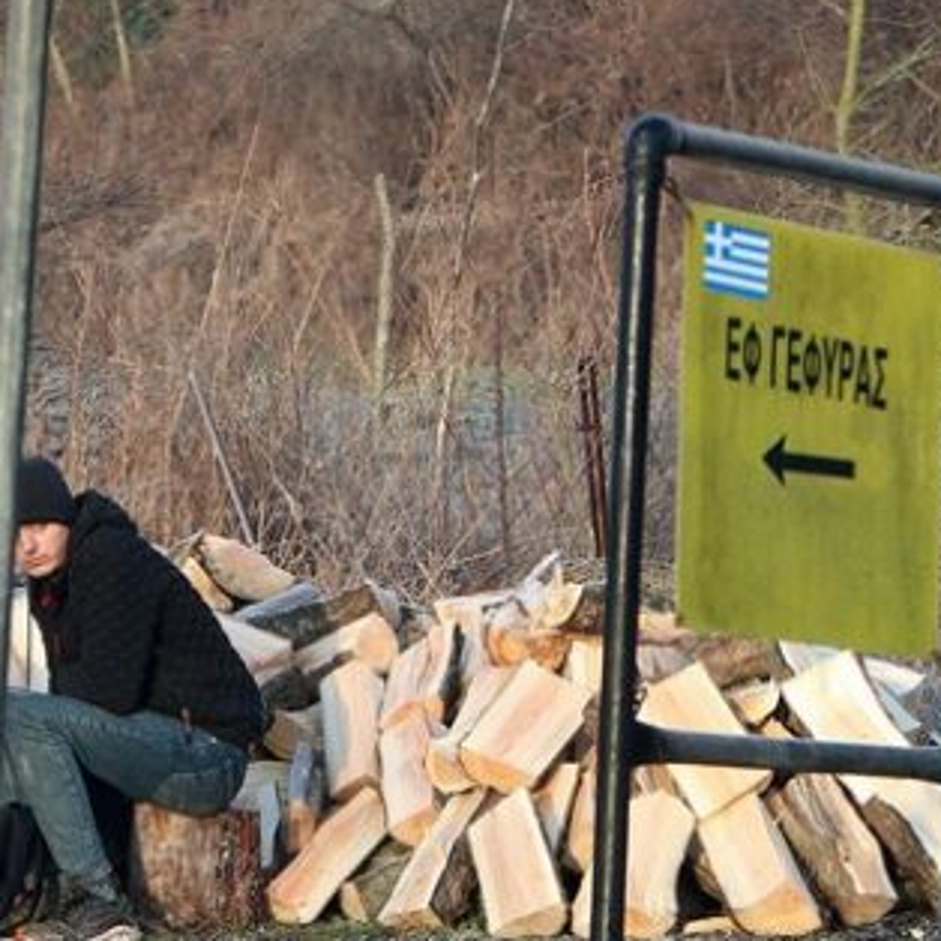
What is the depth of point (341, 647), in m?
20.812
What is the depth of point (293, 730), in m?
20.000
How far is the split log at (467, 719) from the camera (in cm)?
1879.7
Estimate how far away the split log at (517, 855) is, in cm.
1793.7
